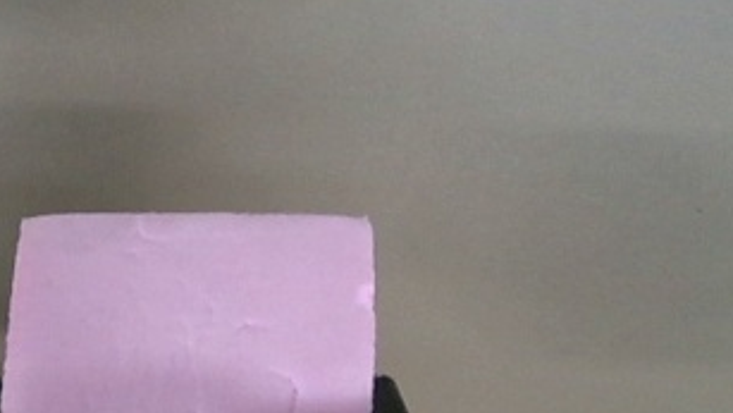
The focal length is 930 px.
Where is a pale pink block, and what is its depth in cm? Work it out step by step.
Location: (189, 371)
Opposite edges: (5, 374), (371, 374)
Size in the image = 371 − 5 = 366 px
True size ≈ 5.4 cm
Distance = focal length × true size / size in the image = 930 × 5.4 / 366 = 13.7 cm
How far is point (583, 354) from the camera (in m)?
0.328
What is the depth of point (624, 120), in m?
0.304
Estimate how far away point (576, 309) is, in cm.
32.3
